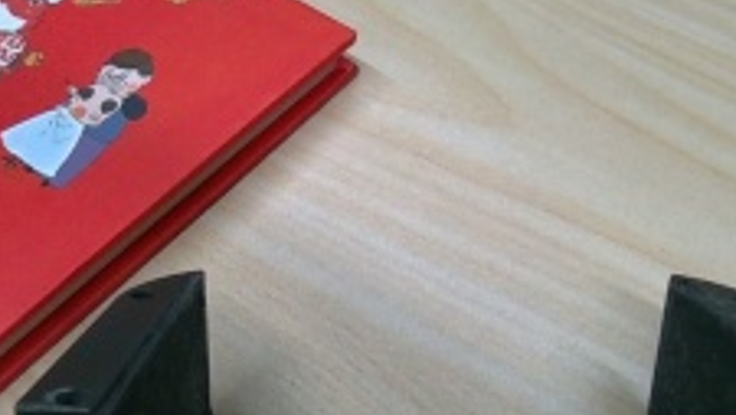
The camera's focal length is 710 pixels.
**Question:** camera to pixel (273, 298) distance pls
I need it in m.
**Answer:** 0.114 m

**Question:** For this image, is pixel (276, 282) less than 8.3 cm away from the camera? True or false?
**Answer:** false

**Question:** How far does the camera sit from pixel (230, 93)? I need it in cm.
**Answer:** 12.6 cm

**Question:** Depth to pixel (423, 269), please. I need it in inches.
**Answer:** 4.6 in

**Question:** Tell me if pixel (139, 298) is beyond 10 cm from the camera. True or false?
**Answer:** false

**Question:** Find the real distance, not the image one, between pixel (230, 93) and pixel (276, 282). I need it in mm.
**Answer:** 35 mm

